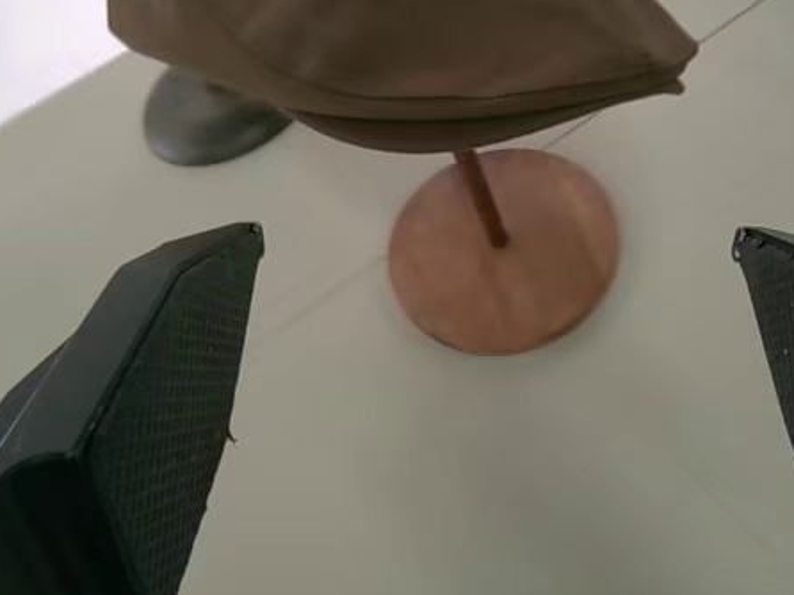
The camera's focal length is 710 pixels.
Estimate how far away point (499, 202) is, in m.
0.434
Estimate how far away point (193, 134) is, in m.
0.557
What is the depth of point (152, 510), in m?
0.067
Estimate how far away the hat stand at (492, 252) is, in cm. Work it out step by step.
Physical size ≈ 13.6 cm
Edges: (388, 252), (618, 252)
Size in pixels = 618 - 388 = 230 px
Depth = focal length · physical size / size in pixels = 710 · 13.6 / 230 = 42.0 cm
